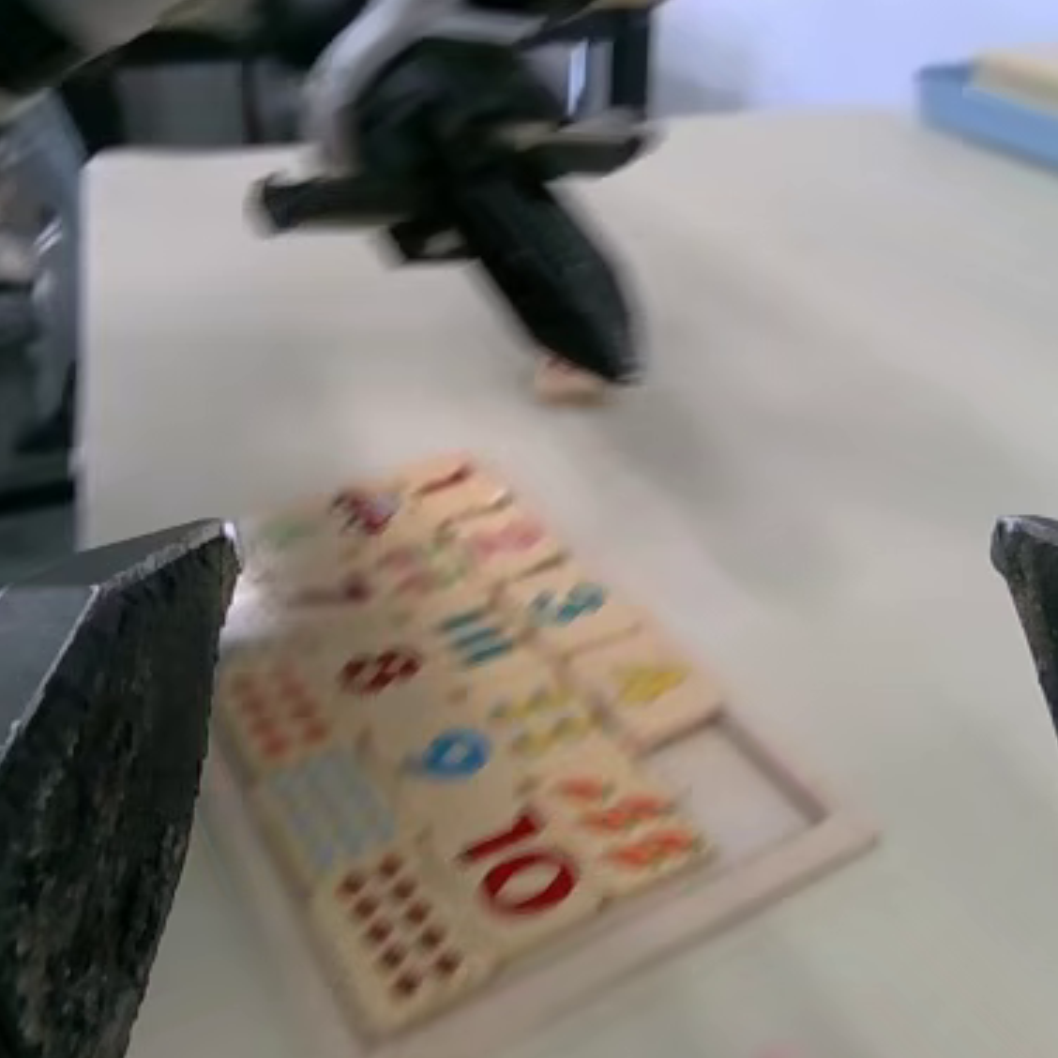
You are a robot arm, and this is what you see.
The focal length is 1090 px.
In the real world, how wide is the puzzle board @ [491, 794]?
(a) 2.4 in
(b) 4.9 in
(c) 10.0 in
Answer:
b
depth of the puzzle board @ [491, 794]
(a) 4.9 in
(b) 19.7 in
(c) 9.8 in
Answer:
c
